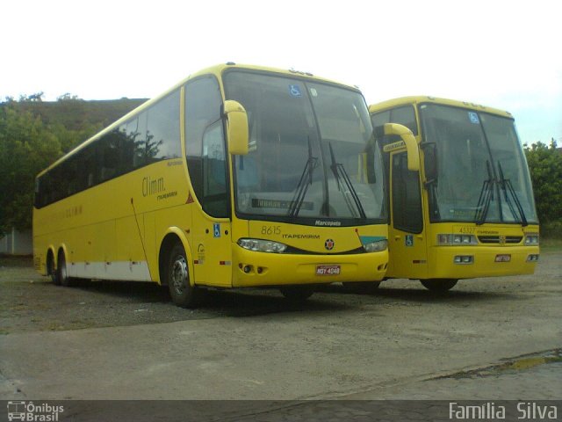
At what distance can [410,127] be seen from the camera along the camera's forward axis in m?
11.3

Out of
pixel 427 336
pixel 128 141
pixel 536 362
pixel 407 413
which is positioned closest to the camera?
pixel 407 413

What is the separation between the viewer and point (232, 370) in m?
5.74

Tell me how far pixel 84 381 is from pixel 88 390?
32 centimetres

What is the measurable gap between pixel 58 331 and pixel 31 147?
93.5 feet

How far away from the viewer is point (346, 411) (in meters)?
4.41

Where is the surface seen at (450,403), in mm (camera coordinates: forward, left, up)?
(4520, -1235, -1401)

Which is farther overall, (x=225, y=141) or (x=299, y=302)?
(x=299, y=302)

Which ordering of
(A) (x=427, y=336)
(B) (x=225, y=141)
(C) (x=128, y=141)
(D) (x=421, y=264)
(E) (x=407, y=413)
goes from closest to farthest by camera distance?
(E) (x=407, y=413)
(A) (x=427, y=336)
(B) (x=225, y=141)
(D) (x=421, y=264)
(C) (x=128, y=141)

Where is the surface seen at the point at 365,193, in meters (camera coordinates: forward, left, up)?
(9.59, -1.31, 0.26)

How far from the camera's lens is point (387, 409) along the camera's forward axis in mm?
4434

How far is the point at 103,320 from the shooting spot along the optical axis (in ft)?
29.0

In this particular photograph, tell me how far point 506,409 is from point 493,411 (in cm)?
12

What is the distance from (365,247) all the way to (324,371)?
3919mm

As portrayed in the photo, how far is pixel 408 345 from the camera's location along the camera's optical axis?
6.85 meters

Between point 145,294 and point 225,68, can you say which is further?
point 145,294

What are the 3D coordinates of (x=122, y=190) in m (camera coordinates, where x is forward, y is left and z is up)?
(12.85, 3.28, 0.43)

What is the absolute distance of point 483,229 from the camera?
10922mm

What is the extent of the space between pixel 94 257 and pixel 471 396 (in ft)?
38.1

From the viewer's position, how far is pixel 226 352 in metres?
6.53

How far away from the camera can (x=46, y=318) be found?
359 inches

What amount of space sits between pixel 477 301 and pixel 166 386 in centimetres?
760
